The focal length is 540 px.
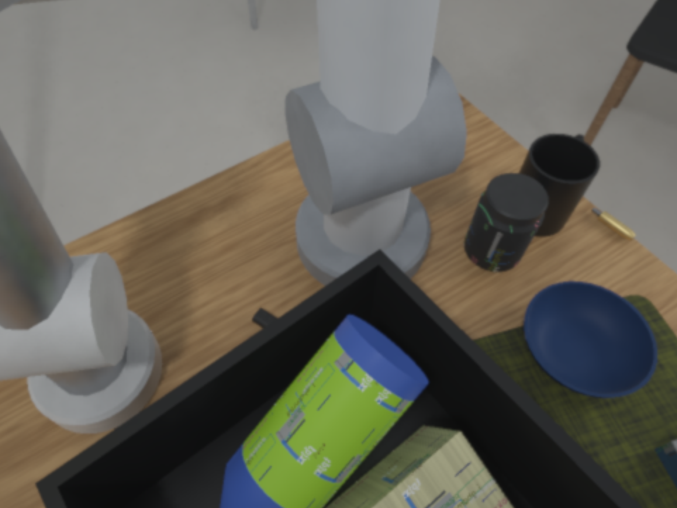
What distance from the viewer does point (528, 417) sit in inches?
14.99

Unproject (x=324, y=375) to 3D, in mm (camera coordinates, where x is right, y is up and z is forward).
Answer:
(-10, -79, 354)

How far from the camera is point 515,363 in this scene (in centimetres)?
52.7

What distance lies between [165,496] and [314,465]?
18.0 cm

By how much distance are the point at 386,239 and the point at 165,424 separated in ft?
0.881

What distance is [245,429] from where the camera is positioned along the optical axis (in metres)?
0.483

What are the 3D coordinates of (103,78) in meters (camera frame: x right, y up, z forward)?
(-0.861, 0.644, 1.909)

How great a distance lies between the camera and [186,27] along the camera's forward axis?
2.079m

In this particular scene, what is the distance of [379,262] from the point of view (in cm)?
44.4

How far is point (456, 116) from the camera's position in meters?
0.430

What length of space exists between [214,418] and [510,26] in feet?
6.812

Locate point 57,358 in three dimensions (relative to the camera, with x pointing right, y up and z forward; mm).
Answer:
(-203, -75, 378)

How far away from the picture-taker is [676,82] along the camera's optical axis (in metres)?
1.923

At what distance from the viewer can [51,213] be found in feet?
5.152

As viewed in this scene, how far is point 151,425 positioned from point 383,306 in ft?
0.708

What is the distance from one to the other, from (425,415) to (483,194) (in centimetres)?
21.8

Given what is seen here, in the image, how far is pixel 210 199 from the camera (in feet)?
2.074
